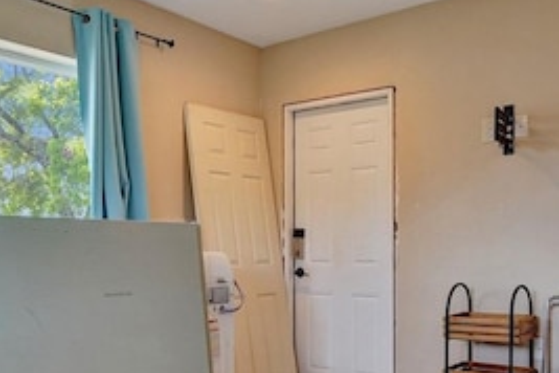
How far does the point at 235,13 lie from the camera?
13.3 feet

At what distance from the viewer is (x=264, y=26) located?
4.27m

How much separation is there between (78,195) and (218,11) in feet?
4.83

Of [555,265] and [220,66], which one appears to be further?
[220,66]

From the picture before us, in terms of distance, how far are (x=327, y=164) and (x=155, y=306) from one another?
72.5 inches

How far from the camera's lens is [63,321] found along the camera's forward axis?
249 centimetres

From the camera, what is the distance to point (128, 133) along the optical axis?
3534 millimetres

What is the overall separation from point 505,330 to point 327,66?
2.16m

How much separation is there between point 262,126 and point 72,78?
146 centimetres

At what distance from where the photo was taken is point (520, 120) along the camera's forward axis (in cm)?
338

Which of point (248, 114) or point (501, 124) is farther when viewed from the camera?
point (248, 114)

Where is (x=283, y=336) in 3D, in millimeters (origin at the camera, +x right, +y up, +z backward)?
(36, -1056, -4211)

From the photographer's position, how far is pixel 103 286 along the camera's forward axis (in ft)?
8.71

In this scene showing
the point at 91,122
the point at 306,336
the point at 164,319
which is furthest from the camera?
the point at 306,336

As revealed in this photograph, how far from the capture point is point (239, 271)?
4059 millimetres

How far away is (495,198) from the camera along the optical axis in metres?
3.47

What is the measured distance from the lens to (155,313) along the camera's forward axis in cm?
279

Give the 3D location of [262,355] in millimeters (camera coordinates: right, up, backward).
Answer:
(-106, -1138, -4031)

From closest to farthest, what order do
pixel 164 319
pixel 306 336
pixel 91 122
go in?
pixel 164 319 → pixel 91 122 → pixel 306 336

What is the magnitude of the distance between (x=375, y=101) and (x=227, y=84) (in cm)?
107

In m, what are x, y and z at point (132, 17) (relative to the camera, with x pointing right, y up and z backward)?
(-0.86, 0.98, -3.80)

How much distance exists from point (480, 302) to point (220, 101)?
2195 mm

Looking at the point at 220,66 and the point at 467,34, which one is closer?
the point at 467,34
